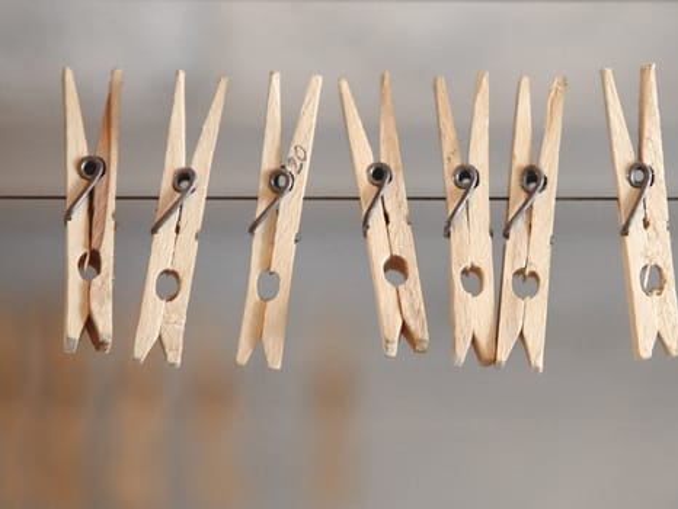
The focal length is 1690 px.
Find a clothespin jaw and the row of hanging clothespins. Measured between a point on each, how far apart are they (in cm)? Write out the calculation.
Clothespin jaw: at (528, 227), depth ~ 41.5 cm
Row of hanging clothespins: at (476, 221), depth ~ 41.7 cm
Gap in the image plane ~ 1.3 cm
Depth gap = 41.7 - 41.5 = 0.2 cm
Total distance = sqrt(gap in the image plane**2 + depth gap**2) = sqrt(1.3**2 + 0.2**2) = 1.3 cm
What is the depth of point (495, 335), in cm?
41.4
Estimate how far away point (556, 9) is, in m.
0.49
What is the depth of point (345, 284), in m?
0.48
